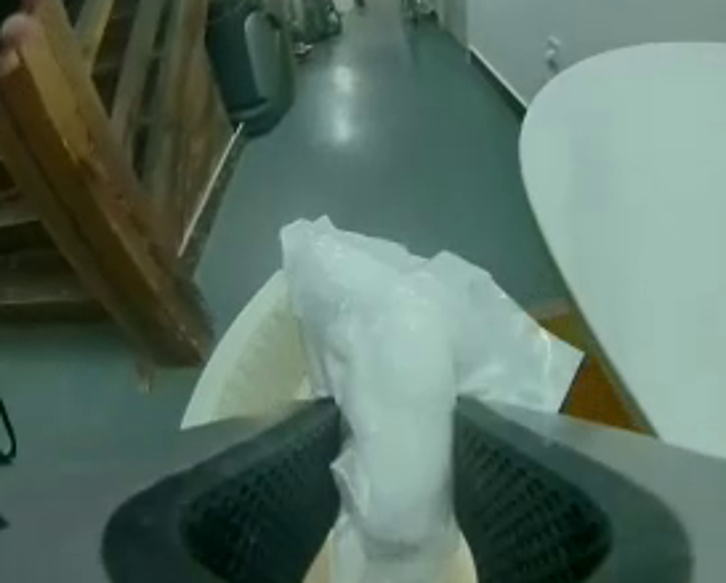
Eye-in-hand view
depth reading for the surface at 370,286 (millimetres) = 114
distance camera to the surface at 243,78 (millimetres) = 1608
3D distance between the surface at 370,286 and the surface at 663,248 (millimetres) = 119
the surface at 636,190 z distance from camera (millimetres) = 158
